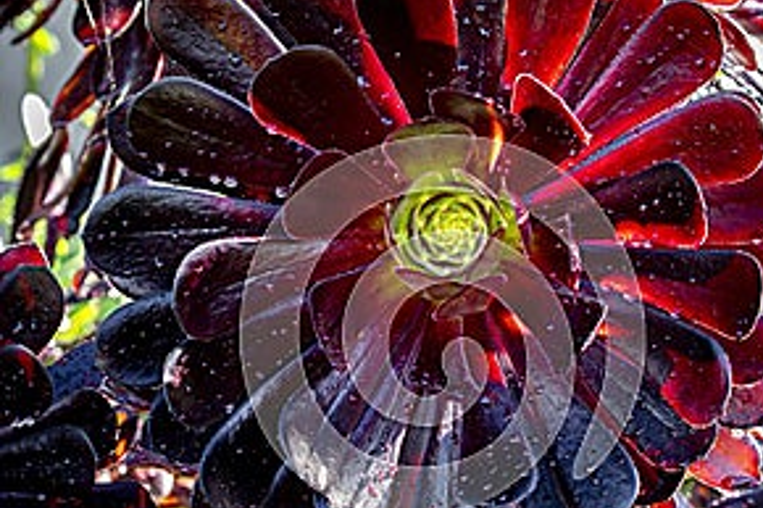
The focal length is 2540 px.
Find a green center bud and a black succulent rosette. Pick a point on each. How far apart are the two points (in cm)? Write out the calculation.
Green center bud: pixel (448, 225), depth ~ 60.1 cm
Black succulent rosette: pixel (445, 254), depth ~ 60.1 cm
Gap in the image plane ~ 0.7 cm
Depth gap = 60.1 - 60.1 = 0.0 cm
Straight-line distance = sqrt(gap in the image plane**2 + depth gap**2) = sqrt(0.7**2 + 0.0**2) = 0.7 cm
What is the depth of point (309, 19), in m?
0.606
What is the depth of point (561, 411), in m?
0.601
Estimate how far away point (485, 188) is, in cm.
59.4
